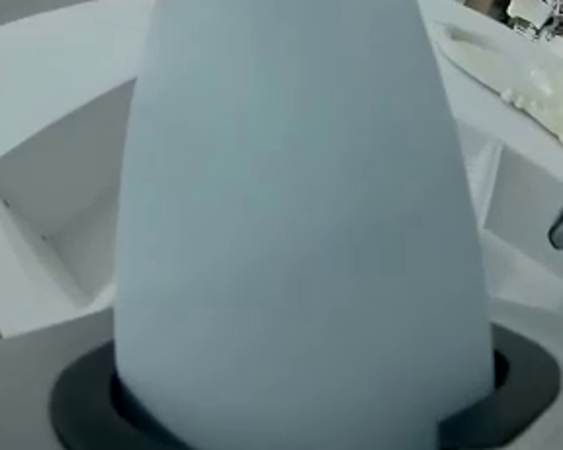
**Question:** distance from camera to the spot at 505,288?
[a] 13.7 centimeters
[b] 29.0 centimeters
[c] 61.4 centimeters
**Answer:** [c]

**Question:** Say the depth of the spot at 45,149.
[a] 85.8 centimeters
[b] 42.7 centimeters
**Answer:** [b]

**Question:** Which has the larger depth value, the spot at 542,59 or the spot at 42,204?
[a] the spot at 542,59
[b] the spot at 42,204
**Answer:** [a]

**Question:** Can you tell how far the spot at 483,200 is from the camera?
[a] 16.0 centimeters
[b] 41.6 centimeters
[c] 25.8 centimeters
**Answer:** [b]

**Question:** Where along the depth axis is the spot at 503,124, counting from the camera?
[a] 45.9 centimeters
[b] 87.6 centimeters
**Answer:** [b]

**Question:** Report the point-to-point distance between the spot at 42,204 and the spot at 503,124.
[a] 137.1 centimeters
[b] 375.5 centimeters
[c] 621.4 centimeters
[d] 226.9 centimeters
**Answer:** [a]

